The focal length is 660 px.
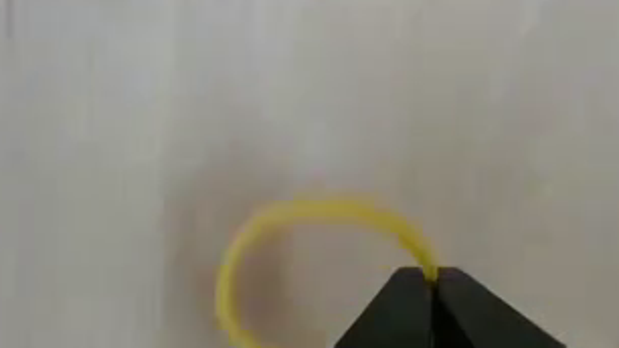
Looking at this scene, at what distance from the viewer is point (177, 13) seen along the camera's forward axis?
12.9cm

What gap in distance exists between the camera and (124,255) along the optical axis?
137 mm

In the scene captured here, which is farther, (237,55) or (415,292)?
(237,55)

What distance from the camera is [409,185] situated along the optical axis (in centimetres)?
12.7

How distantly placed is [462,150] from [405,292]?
42 millimetres

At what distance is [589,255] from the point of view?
12.4 centimetres

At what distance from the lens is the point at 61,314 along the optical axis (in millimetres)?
141

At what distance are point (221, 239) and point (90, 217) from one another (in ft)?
0.090

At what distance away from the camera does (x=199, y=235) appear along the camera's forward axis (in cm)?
13.4

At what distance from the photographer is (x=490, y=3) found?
0.396 ft

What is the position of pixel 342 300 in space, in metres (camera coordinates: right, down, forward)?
(0.007, 0.025, 0.132)

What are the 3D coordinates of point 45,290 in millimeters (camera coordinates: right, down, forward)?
(-55, 24, 141)

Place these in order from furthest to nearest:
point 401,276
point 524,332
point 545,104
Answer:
point 545,104
point 401,276
point 524,332

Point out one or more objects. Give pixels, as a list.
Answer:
- yellow rubber band [300, 225]

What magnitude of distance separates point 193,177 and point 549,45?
0.074m

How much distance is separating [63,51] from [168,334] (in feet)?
0.199

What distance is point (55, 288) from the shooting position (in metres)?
0.140
